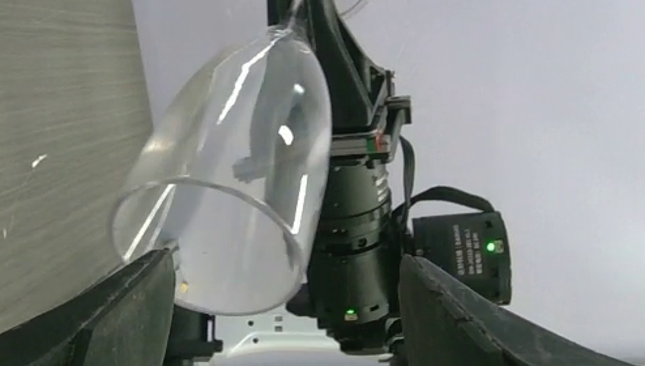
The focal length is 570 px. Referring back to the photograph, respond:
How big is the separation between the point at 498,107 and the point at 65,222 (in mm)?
579

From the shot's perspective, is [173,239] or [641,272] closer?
[173,239]

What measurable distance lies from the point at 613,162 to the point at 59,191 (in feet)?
2.35

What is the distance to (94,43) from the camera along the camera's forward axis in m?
0.68

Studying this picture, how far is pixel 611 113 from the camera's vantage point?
30.93 inches

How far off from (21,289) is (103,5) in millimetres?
388

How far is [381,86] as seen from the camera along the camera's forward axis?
32.9cm

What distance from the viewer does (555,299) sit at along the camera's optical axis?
2.804 feet

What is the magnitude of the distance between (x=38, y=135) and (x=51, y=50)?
102mm

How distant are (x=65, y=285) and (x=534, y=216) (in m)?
0.63

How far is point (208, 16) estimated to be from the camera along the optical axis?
810 millimetres

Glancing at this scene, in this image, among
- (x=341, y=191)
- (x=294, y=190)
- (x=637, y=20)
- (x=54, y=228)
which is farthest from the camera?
(x=637, y=20)

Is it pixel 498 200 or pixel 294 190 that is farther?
pixel 498 200

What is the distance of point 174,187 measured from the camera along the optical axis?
0.14 m

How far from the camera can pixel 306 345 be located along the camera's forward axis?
922 millimetres

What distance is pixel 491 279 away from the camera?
31.7 cm

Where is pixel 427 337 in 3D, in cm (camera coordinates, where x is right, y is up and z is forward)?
(2.1, -3.1, 11.2)

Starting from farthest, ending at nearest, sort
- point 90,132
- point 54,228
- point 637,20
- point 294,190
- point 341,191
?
1. point 637,20
2. point 90,132
3. point 54,228
4. point 341,191
5. point 294,190

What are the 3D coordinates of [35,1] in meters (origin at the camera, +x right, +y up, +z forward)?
(-0.299, 0.189, 0.572)

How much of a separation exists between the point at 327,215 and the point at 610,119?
62.4 centimetres

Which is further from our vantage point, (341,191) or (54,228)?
(54,228)

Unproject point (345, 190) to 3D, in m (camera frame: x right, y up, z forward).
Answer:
(0.012, -0.004, 0.304)

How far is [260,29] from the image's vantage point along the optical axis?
807mm
